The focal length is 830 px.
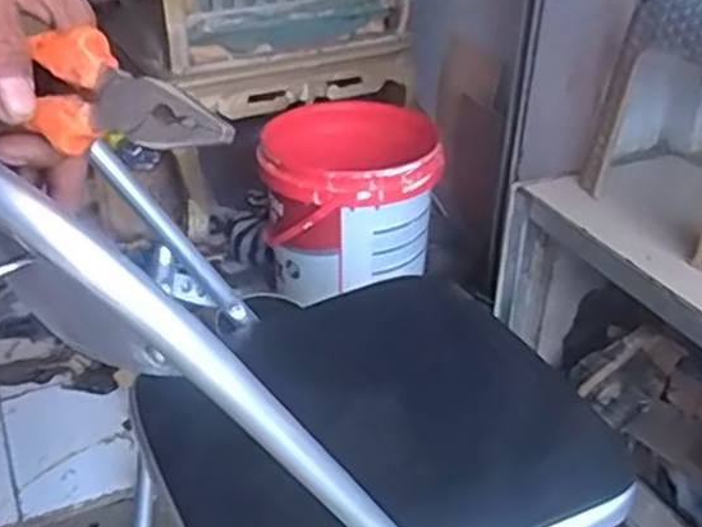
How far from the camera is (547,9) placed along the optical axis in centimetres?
132.6

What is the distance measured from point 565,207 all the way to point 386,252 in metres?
0.333

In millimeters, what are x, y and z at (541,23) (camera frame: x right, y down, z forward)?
(303, -377, 1354)

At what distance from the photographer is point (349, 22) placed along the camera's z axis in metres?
1.734

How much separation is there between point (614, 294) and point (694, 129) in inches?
11.22

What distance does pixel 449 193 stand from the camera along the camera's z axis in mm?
1775

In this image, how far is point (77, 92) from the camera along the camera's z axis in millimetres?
343

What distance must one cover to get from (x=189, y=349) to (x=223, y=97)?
4.422ft

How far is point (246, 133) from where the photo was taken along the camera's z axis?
66.02 inches

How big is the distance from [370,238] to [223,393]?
0.978 m

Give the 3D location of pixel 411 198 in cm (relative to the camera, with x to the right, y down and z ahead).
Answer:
(9.7, -10.1, 134.9)

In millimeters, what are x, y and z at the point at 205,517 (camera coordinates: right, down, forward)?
(-115, 201, 637)

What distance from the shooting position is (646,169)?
1.303 m

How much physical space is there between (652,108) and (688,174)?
132mm

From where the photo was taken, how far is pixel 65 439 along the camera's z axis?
1.295m

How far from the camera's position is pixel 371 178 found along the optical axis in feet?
4.225

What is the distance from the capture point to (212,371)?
38.0cm

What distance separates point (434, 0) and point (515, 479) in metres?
1.310
